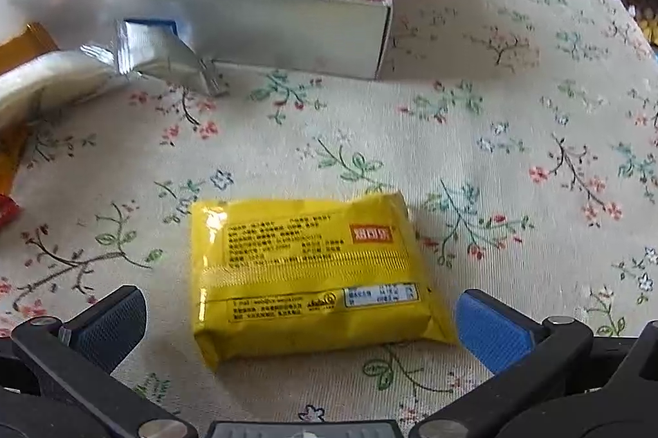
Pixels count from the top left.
How long is the yellow snack pack? (Unit: cm) Roughly is fine. Return JSON.

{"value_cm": 8}

So which is further, the yellow snack pack or the small silver-blue wrapper? Return JSON.

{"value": "small silver-blue wrapper"}

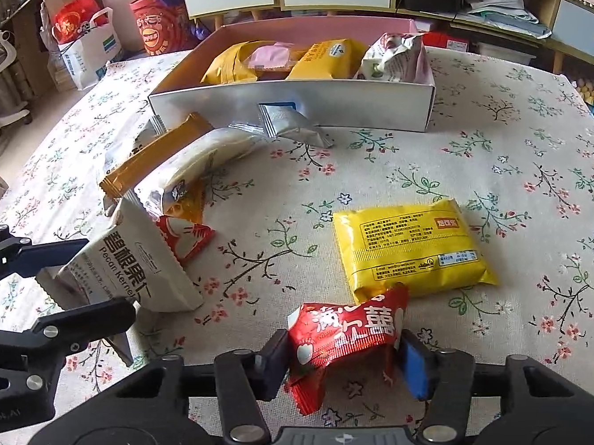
How long is the yellow packet at column 411, row 251? (Unit: cm) Roughly is fine. Return JSON.

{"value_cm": 8}

So which is further, the small silver packet at column 290, row 124 or the yellow packet at column 411, row 251? Return JSON.

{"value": "small silver packet"}

